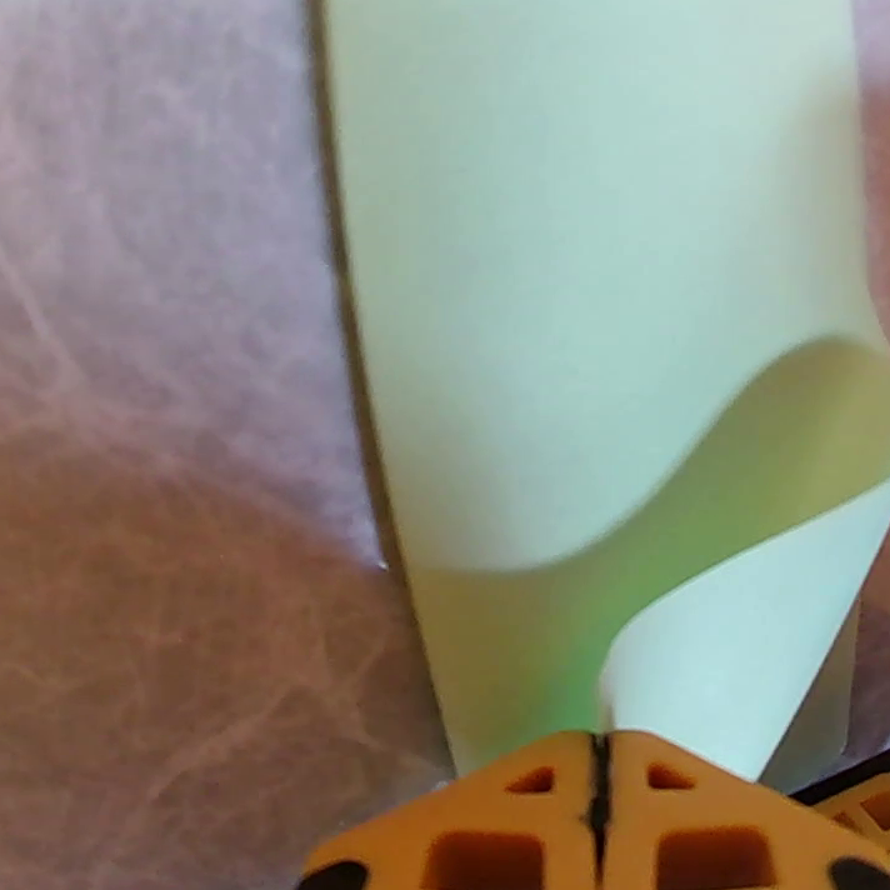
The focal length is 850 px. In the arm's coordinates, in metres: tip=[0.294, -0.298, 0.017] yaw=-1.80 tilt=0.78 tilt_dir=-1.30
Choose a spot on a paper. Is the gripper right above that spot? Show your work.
Paper: pixel (648, 423)
Spot straight below the gripper: (504, 709)
Gap right in the picture ≈ 0.022 m
Gap up in the picture ≈ 0.033 m
Picture right, in the arm's axes = (cos(yaw), sin(yaw)) = (cos(-1.80), sin(-1.80)) = (-0.227, -0.974)
Picture up, in the arm's axes = (-sin(yaw), cos(yaw)) = (0.974, -0.227)
Move = gap right * picture right + gap up * picture up = 0.022 * (-0.227, -0.974) + 0.033 * (0.974, -0.227) = (0.027, -0.029) m
Goal = tip + move = (0.294, -0.298) + (0.027, -0.029) = (0.321, -0.327) m
Length of the move = sqrt(0.027^2 + (-0.029)^2) = 0.040 m
Lined up (within 0.02 m)? 0.040 >= 0.02, so no
